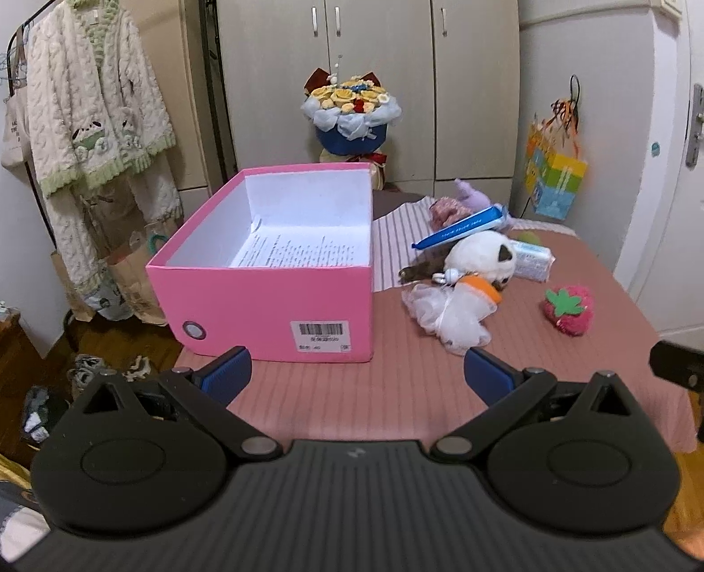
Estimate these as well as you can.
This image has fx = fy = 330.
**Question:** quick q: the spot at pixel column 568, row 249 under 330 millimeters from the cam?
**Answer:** no

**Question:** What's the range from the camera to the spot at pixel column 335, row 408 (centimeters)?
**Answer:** 27

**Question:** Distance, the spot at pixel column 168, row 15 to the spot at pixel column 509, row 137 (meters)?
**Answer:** 1.37

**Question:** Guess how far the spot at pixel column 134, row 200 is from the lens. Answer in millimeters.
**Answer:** 1135

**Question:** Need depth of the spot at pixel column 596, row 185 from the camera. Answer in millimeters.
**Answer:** 681

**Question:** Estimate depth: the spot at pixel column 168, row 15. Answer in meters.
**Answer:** 0.76

